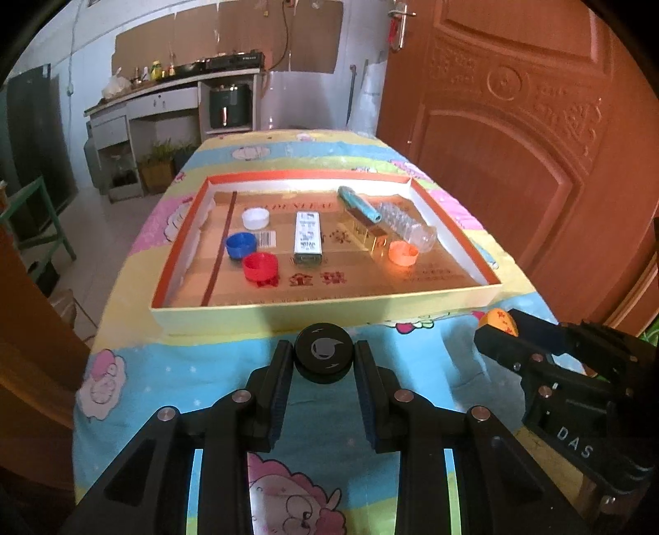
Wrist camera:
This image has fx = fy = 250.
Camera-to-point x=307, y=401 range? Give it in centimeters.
15.4
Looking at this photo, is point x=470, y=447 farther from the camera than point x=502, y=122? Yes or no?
No
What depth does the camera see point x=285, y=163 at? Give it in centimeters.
43.0
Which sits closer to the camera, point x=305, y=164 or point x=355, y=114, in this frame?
point x=305, y=164
